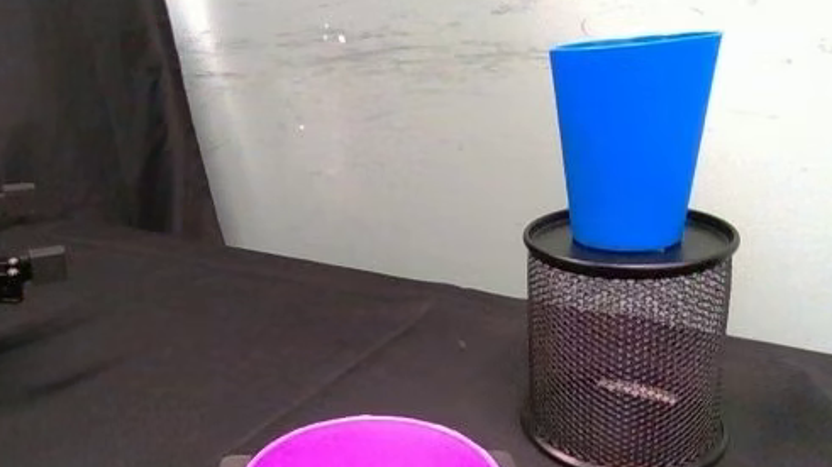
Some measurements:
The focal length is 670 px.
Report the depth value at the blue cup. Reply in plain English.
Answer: The distance between the lens and the blue cup is 245 mm.
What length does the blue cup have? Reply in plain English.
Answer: The estimated length of the blue cup is 84 mm.
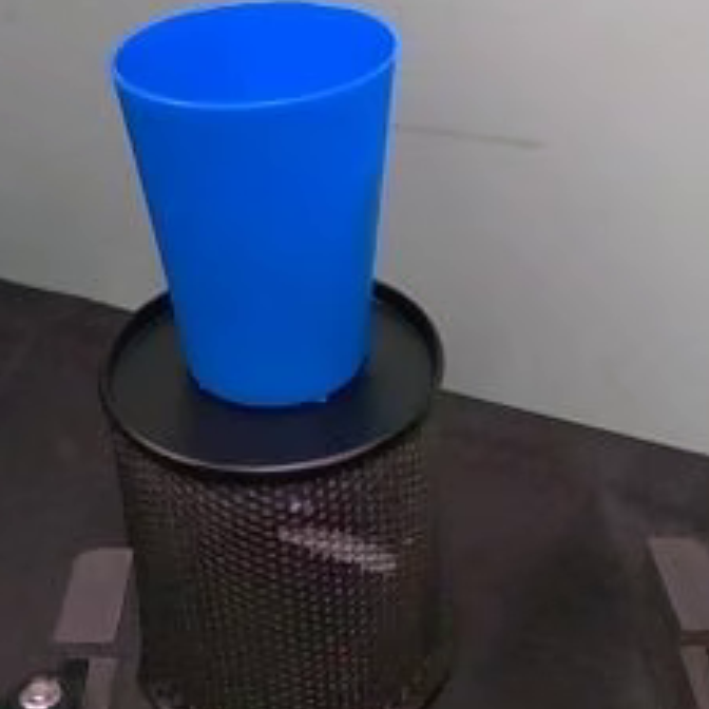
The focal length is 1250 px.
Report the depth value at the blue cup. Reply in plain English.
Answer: The distance between the lens and the blue cup is 271 mm.
